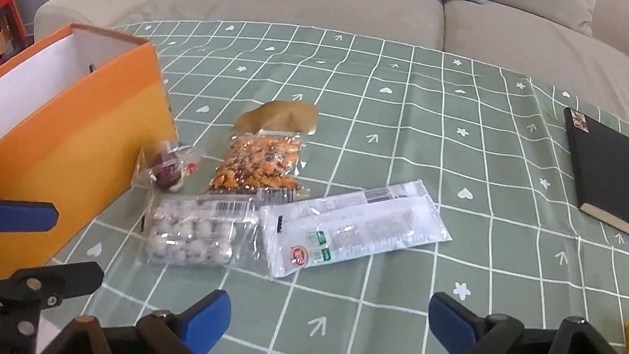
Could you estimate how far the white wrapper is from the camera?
25.9 centimeters

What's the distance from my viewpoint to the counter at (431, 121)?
36.9 centimeters

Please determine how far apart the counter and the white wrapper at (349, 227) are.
18.4 centimeters

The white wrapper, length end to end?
13.8 centimeters

